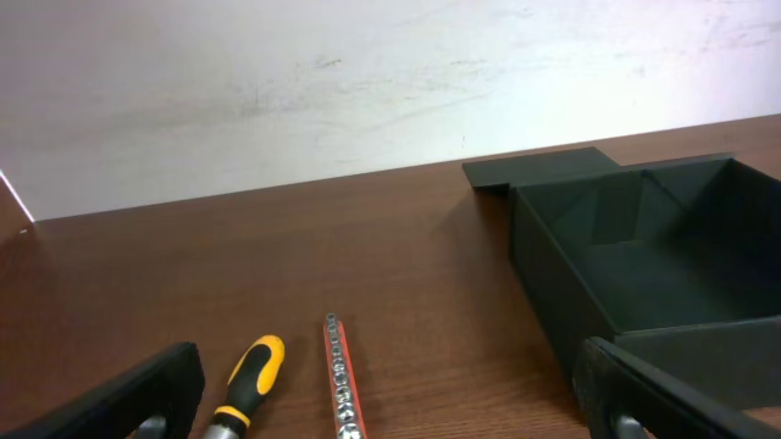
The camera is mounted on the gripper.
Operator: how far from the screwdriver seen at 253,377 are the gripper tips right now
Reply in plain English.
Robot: The separation between the fingertips and the screwdriver seen at 253,377 measures 210 mm.
